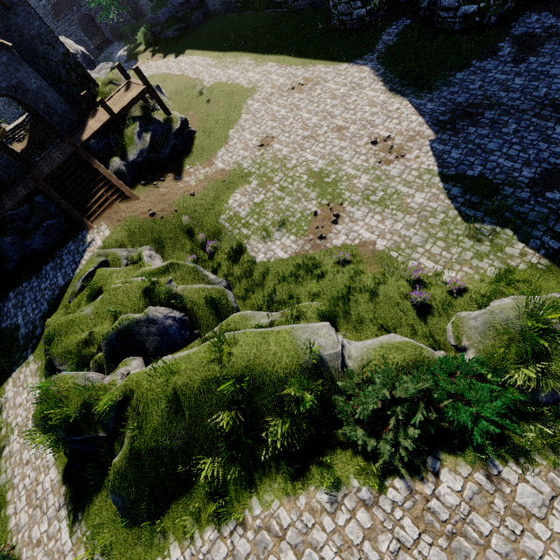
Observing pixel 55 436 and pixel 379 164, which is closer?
pixel 55 436

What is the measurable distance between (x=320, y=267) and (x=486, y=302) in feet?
19.1

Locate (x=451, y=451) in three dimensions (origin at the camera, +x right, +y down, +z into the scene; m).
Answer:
(3.79, 3.81, 6.20)

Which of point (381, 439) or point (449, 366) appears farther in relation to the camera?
point (449, 366)

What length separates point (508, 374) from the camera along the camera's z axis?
646 cm

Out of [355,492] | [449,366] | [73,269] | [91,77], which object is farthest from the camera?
[91,77]

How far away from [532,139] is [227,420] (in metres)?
15.7

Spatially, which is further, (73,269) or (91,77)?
(91,77)

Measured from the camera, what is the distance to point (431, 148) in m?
13.0

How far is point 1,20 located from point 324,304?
81.2ft

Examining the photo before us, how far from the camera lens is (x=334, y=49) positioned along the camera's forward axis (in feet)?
66.3

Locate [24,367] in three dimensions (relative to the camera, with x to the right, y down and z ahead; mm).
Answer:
(-11626, 3994, 12719)

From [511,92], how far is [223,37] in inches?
1085

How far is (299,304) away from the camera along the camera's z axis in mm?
11305

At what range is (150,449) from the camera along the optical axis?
7.18 metres

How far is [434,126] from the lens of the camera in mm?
13547

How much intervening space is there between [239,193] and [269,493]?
14.0 metres

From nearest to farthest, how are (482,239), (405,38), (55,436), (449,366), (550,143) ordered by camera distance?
(449,366) < (55,436) < (482,239) < (550,143) < (405,38)

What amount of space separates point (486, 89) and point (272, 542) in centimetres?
1988

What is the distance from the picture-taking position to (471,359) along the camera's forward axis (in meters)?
6.95

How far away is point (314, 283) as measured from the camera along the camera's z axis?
11562 mm

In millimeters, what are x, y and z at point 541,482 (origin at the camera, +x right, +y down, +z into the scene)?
(5185, 4021, 5559)

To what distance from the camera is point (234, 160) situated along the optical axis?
17.8 meters
